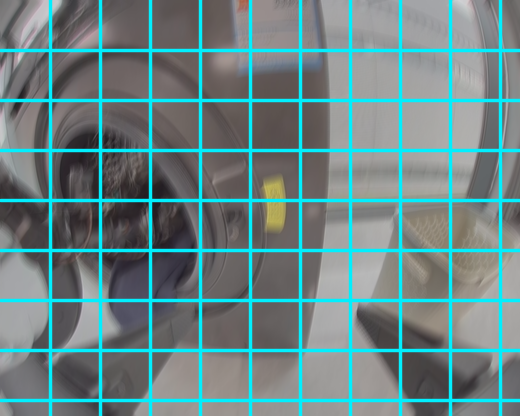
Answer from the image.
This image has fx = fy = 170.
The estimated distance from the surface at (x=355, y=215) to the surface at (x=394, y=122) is 599 millimetres.
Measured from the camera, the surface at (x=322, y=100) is 129 millimetres away.
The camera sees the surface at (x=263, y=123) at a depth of 144 millimetres.
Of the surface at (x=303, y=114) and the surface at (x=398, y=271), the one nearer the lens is the surface at (x=303, y=114).
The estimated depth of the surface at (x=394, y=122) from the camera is 761 millimetres.
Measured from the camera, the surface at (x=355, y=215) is 987 millimetres away.
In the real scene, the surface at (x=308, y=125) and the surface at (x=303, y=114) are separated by 11 millimetres, point to point.
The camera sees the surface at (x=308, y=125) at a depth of 140 millimetres.
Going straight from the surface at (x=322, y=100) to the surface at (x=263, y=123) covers 54 millimetres.
